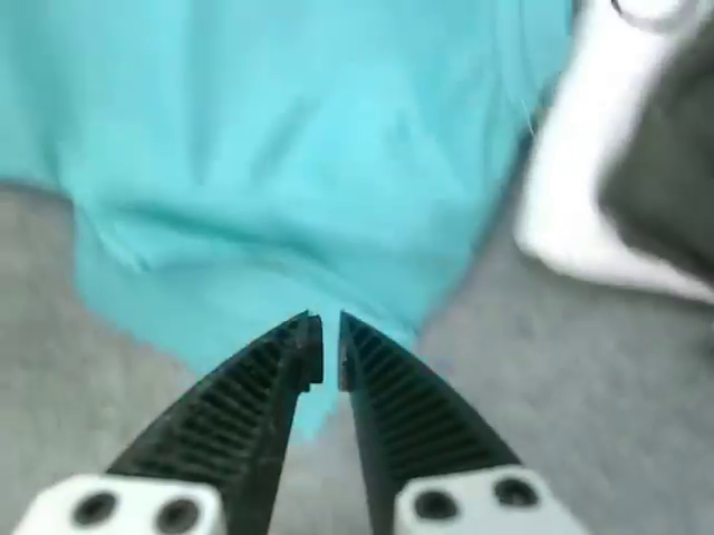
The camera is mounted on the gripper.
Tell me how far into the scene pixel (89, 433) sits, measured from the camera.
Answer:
8.2 in, roughly.
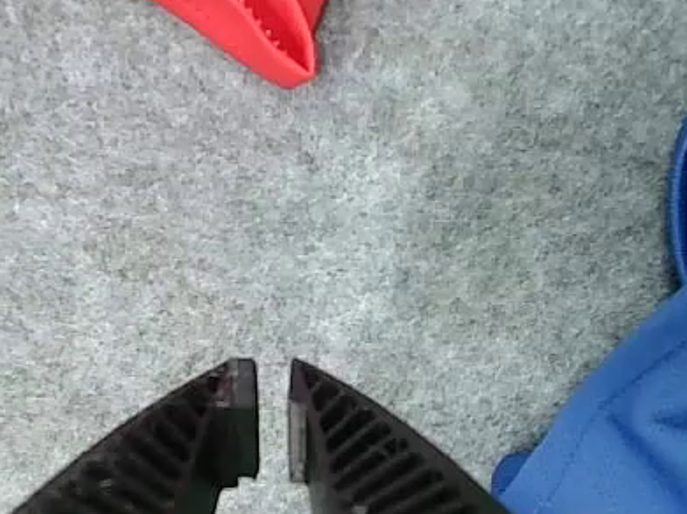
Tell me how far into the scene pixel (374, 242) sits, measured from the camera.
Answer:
7.2 in, roughly.
